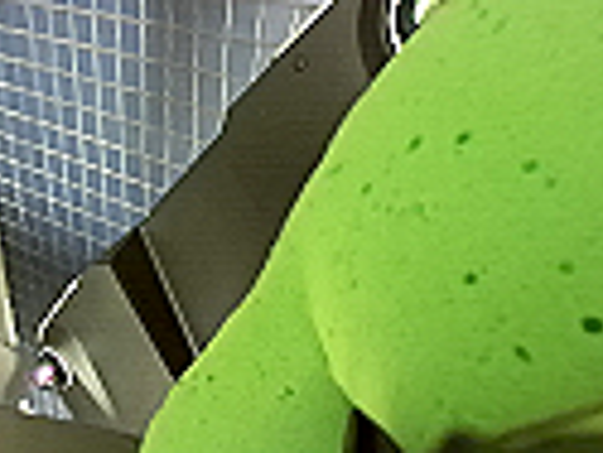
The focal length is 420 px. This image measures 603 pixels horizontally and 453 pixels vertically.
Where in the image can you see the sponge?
(513,228)

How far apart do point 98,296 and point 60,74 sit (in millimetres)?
521

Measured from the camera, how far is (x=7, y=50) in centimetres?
81.9

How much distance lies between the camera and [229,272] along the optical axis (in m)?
0.38

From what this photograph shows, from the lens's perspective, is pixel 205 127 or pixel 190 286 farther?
pixel 205 127

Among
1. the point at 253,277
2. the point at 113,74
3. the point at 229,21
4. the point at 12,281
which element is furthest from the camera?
the point at 12,281

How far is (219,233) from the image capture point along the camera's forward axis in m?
0.38

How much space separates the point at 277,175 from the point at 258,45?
34.4 cm

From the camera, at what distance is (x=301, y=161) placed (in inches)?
11.16

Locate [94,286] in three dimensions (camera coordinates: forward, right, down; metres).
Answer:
(0.445, -0.212, 0.062)

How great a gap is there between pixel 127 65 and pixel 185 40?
0.13 meters

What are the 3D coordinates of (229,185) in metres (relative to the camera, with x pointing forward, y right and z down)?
(0.366, -0.061, -0.035)

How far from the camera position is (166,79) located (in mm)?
661

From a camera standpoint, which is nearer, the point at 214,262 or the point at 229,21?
the point at 214,262

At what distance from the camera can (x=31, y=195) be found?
0.93m

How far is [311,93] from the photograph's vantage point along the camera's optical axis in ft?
0.87

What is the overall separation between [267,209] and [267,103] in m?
0.07

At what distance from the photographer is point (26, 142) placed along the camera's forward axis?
87.8cm
